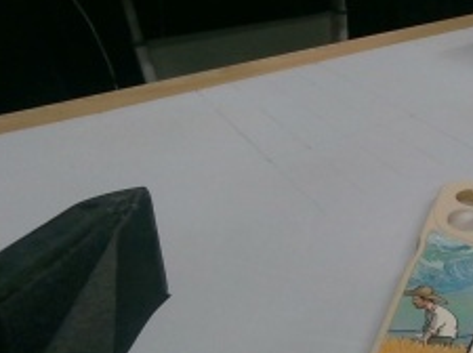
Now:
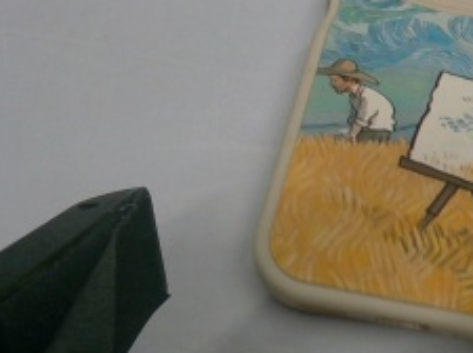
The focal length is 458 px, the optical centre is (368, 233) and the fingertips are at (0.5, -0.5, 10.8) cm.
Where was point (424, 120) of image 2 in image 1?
out of view
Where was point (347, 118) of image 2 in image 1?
[422, 327]
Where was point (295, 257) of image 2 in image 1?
out of view
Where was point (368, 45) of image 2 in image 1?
[442, 276]
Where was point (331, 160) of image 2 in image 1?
out of view
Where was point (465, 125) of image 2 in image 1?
out of view
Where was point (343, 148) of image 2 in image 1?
[417, 347]
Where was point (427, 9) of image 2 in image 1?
out of view
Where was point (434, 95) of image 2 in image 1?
out of view
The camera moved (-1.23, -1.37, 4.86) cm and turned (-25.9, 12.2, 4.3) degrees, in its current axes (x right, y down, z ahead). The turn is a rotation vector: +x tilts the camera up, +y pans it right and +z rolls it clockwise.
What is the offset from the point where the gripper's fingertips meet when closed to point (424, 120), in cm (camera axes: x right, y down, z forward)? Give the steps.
Match in image 1: out of view, so can't triangulate
Estimated depth ~ 13.5 cm
Right of the camera = (x - centre x) * depth / focal length = (424 - 368) * 13.5 / 458 = 1.7 cm
Down from the camera = (y - centre y) * depth / focal length = (120 - 233) * 13.5 / 458 = -3.3 cm
Offset = (right, down, depth) - fingertips = (1.7, -3.3, 13.5) - (0.5, -0.5, 10.8) = (1.2, -2.8, 2.7) cm
Between the fingers? no
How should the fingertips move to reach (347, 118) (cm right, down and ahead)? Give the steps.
Match in image 1: (422, 327)
Lens distortion: small
With the camera's turn undone = (422, 327) rotated by (25.9, -12.2, -4.3) degrees = (322, 115)
Disparity in x = 322 - 347 = -25 px
Pixels from centre = 322 - 368 = -46 px
Depth = (focal length * move right - pixels from centre * move ahead) / disparity = (458 * (-1.23) - (-46) * 4.86) / (-25) = (-563.34 - (-223.56)) / (-25) = -339.78 / (-25) = 13.6 cm
Right of the camera = (x - centre x) * depth / focal length = (347 - 368) * 13.6 / 458 = -0.6 cm
Down from the camera = (y - centre y) * depth / focal length = (118 - 233) * 13.6 / 458 = -3.4 cm
Offset = (right, down, depth) - fingertips = (-0.6, -3.4, 13.6) - (0.5, -0.5, 10.8) = (-1.1, -2.9, 2.8) cm
Between the fingers? no
